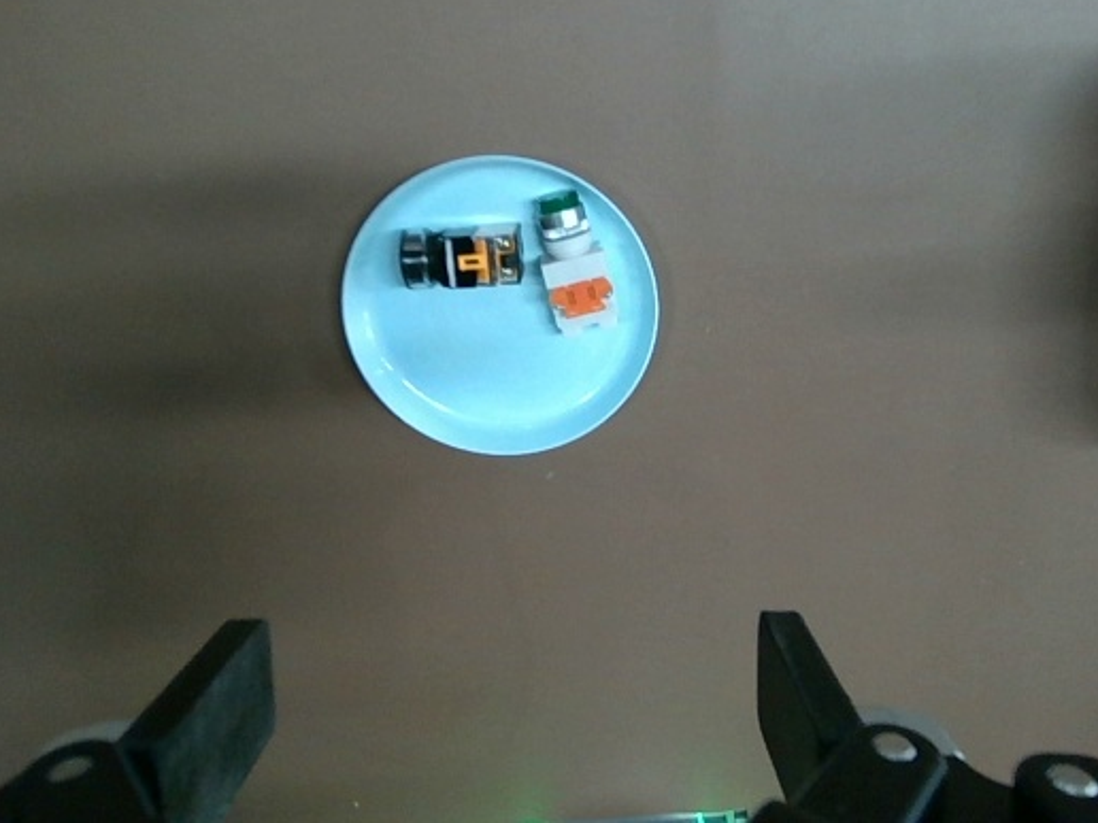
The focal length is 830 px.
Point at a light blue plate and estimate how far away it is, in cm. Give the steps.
Location: (477, 366)
Edges: (389, 195), (609, 414)
Span in pixels = √((609 − 389)² + (414 − 195)²) = 310 px
Real span ≈ 18.4 cm
Distance from the camera = focal length × real span / span in pixels = 830 × 18.4 / 310 = 49.3 cm
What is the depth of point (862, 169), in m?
0.472
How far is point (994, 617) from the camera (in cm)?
57.4
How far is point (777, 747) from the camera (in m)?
0.135
